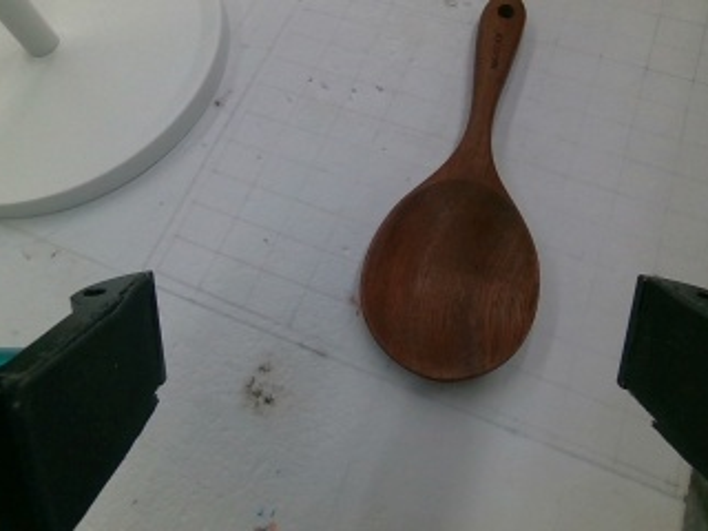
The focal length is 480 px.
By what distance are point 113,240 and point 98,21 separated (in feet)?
0.458

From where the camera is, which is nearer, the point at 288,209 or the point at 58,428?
the point at 58,428

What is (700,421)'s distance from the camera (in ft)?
0.261

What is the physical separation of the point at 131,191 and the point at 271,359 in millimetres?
115

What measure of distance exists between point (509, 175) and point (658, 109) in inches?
3.45

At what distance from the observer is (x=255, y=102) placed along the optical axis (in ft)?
0.849

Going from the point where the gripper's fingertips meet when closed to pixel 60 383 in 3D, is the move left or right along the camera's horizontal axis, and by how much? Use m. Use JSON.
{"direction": "left", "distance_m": 0.046}

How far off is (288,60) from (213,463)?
0.692 ft

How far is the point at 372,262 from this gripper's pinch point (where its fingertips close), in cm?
9.6

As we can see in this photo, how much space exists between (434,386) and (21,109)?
0.845 ft

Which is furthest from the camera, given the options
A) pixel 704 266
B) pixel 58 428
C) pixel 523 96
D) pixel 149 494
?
pixel 523 96

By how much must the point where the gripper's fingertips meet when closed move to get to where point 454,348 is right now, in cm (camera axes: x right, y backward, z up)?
(3.4, -8.2, -2.6)

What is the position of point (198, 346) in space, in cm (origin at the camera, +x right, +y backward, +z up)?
(-7.0, -21.2, -3.6)

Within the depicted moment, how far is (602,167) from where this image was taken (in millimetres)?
237

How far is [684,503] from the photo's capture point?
18.4 centimetres

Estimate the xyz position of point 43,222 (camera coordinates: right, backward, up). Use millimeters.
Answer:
(-157, -238, 22)

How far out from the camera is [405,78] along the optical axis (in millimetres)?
261

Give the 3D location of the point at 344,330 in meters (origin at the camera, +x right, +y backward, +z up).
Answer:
(-0.005, -0.212, -0.029)

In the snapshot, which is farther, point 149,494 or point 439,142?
point 439,142

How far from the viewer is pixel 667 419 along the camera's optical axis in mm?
87

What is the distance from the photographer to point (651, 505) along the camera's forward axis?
18.4 centimetres

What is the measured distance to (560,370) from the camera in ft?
0.665

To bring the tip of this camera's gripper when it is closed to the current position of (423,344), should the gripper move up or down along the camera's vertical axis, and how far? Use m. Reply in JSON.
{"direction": "down", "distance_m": 0.025}

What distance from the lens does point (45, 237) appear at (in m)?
0.234

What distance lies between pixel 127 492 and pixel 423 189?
7.07 inches

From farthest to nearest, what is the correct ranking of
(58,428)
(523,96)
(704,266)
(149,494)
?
(523,96) → (704,266) → (149,494) → (58,428)

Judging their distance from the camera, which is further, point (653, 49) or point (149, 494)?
point (653, 49)
